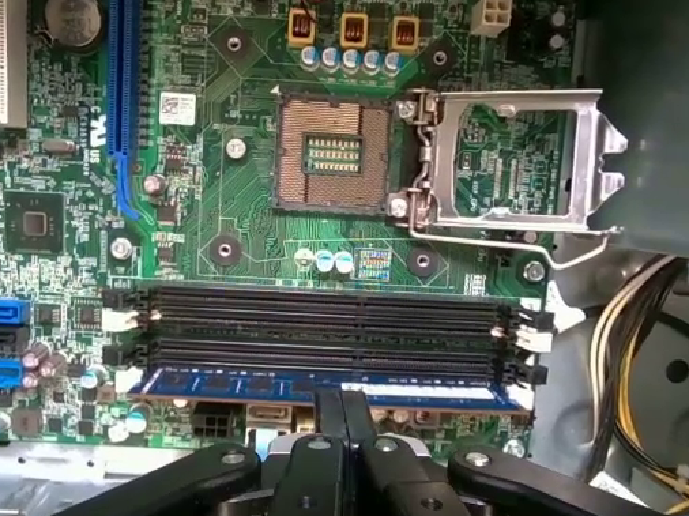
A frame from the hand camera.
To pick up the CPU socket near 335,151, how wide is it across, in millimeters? Roughly 40 millimeters.
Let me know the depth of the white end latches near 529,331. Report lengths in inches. About 7.7 inches from the camera.
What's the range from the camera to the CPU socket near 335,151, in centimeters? 20.0 centimeters or so.
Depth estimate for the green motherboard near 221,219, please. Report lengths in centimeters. It's about 20.3 centimeters away.
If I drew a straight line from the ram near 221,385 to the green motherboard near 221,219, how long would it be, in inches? Somewhere around 2.4 inches.
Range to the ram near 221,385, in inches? That's 7.5 inches.
